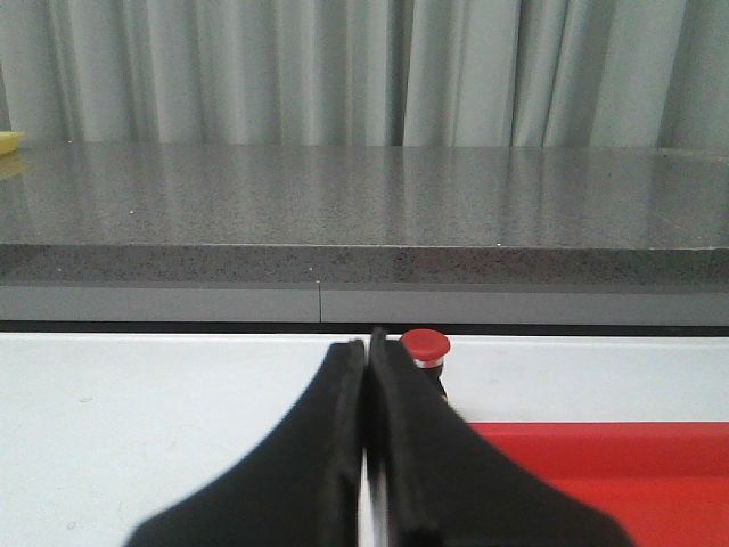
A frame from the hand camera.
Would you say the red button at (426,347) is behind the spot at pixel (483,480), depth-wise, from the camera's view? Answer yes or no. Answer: yes
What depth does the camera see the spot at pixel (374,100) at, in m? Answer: 1.091 m
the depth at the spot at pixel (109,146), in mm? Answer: 1108 mm
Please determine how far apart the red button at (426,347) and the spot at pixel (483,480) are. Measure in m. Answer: 0.343 m
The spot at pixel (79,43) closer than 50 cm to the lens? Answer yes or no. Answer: no
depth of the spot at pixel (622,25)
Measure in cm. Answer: 108.9 cm
